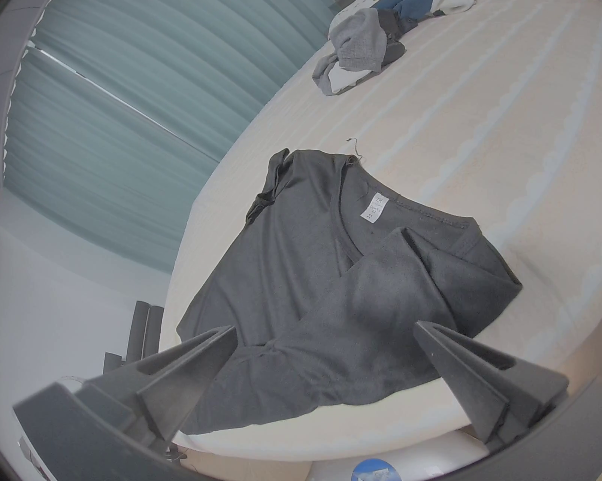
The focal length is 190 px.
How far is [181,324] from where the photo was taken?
1.625 feet

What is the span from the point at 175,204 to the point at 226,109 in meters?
1.02

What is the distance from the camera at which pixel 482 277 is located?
0.10 meters

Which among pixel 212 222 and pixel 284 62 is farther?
pixel 284 62

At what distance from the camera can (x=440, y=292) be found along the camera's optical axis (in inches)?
4.56

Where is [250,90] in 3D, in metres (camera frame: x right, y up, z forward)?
(-0.411, 1.132, 1.229)

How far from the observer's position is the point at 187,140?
135.2 cm

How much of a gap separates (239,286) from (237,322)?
6.5 cm

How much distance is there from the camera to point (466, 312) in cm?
9.9

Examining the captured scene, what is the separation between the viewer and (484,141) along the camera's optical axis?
12.3 centimetres

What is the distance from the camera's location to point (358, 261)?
0.18m

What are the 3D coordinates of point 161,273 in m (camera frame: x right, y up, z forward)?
(-1.775, -0.428, 2.191)

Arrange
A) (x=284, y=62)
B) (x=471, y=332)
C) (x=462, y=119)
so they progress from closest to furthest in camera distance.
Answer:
(x=471, y=332)
(x=462, y=119)
(x=284, y=62)

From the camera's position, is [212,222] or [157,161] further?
[157,161]

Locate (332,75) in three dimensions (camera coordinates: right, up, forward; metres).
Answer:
(0.065, 0.383, 0.359)

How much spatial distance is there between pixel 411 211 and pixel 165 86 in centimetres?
176.8

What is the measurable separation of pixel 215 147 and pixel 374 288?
5.676 feet

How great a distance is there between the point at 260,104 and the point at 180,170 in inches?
35.02

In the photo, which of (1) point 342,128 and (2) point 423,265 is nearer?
(2) point 423,265

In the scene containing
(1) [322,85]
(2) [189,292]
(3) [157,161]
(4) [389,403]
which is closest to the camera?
(4) [389,403]

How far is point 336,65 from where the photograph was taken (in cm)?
33.9

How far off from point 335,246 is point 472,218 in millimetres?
137

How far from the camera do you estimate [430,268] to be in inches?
4.98
